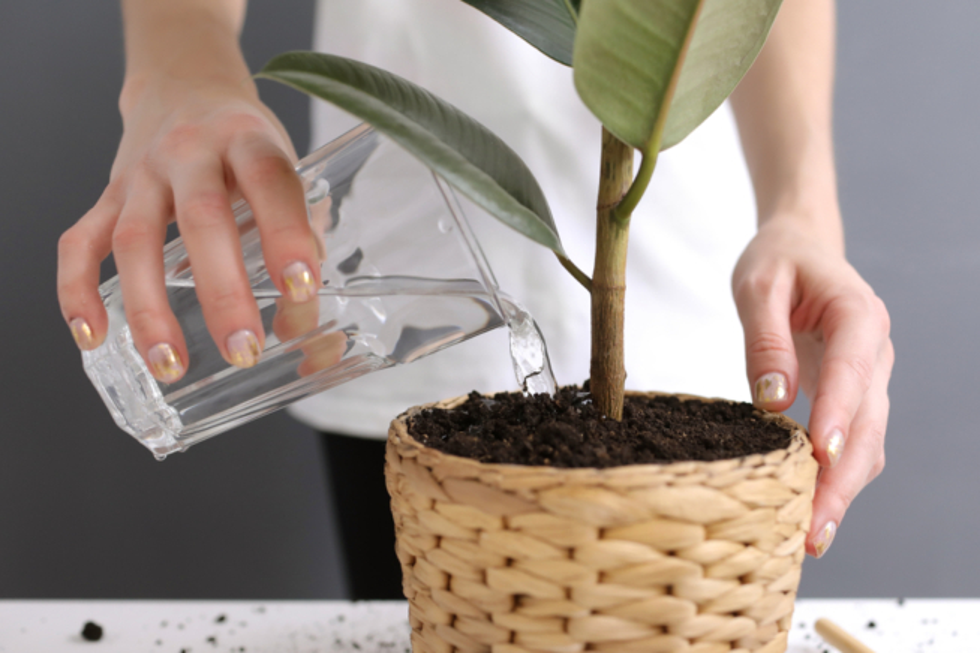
### Any idea how wide the plant stem is? (in inches) Just the number.
0.6

### Guess how far the green leaf at pixel (427, 137) is from the lens. (in inches) Just the number.
12.9

